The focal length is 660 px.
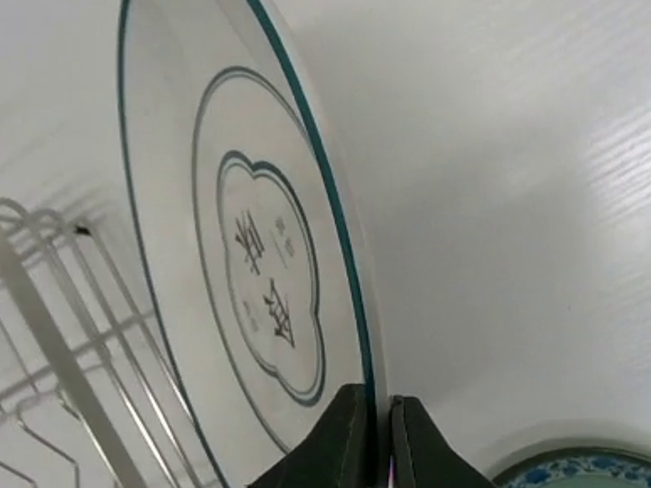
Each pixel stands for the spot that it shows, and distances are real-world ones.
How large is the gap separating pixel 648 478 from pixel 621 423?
0.096 feet

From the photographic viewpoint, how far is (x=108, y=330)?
1.330 feet

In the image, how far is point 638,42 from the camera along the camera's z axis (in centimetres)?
29.6

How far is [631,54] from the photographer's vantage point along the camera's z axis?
0.977ft

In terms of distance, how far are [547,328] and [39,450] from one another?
0.33 m

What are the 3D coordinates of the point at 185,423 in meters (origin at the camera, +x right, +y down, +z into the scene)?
(-0.083, 0.107, 0.394)

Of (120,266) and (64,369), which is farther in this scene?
(120,266)

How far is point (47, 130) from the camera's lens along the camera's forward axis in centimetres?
40.7

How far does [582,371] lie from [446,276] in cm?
8.3

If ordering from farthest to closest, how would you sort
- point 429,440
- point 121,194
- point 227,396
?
point 121,194, point 227,396, point 429,440

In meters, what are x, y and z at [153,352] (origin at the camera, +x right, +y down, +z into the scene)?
(-0.100, 0.064, 0.396)

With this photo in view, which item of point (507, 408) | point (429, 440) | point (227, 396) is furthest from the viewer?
point (507, 408)

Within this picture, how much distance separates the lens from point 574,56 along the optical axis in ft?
1.00

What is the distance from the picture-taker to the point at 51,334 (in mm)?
314

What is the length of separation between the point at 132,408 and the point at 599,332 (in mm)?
274

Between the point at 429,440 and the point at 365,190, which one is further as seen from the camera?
the point at 365,190

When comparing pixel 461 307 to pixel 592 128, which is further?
pixel 461 307

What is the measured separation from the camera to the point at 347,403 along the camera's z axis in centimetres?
13.0

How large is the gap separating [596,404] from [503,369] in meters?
0.05

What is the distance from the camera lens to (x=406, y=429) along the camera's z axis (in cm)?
10.9

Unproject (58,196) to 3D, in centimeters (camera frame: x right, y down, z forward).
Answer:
(-15.6, -2.7, 40.7)

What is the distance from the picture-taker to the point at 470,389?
1.101 feet

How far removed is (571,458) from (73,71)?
0.34 m
